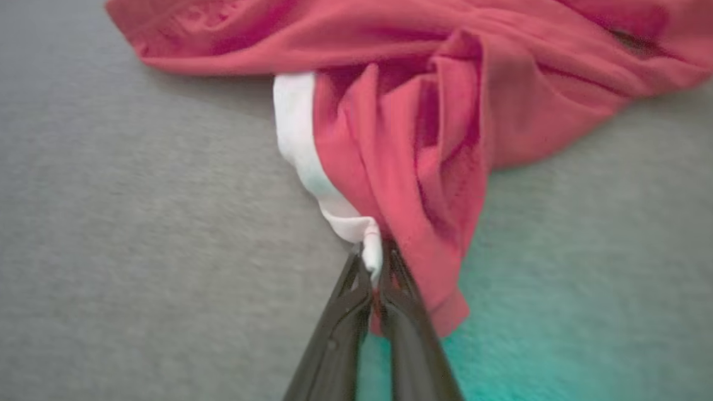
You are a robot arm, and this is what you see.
Please tell me whether pixel (580, 130) or pixel (312, 299) is farther from the camera.
pixel (580, 130)
Looking at this photo, what's the depth of pixel (681, 79)?
12.3 centimetres
Who's closer to the camera, pixel (415, 231) or pixel (698, 197)?
pixel (415, 231)
